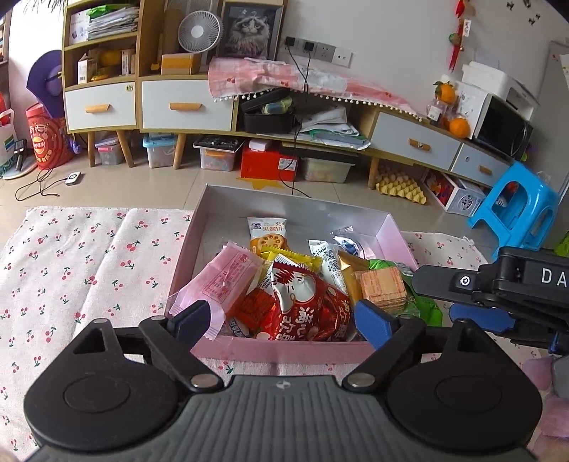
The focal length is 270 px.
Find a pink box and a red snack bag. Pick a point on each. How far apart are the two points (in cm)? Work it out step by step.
Pink box: pixel (222, 210), depth ~ 31.4 cm
Red snack bag: pixel (309, 310), depth ~ 18.0 cm
Difference in the image plane ~ 12.5 cm
Depth difference = 31.4 - 18.0 = 13.4 cm
Straight-line distance = sqrt(difference in the image plane**2 + depth difference**2) = sqrt(12.5**2 + 13.4**2) = 18.3 cm
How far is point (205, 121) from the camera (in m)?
0.846
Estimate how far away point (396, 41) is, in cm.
85.5
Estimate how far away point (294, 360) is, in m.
0.195
